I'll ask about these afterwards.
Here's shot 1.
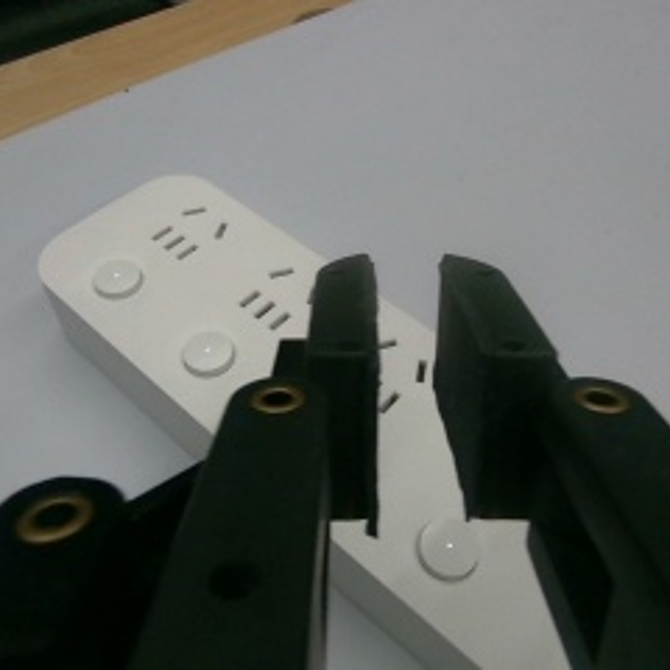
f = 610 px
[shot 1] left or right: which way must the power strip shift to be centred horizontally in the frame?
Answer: right
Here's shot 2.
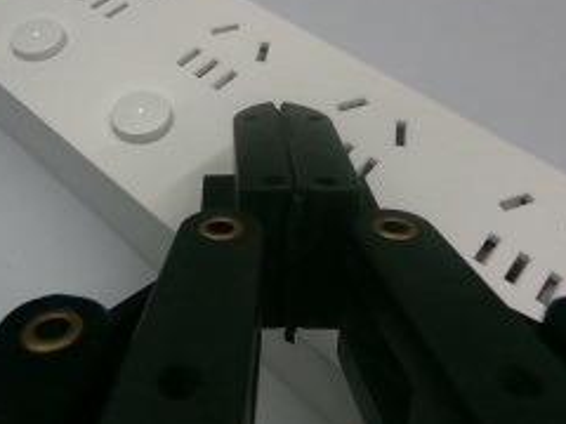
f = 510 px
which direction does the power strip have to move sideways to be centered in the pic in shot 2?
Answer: left
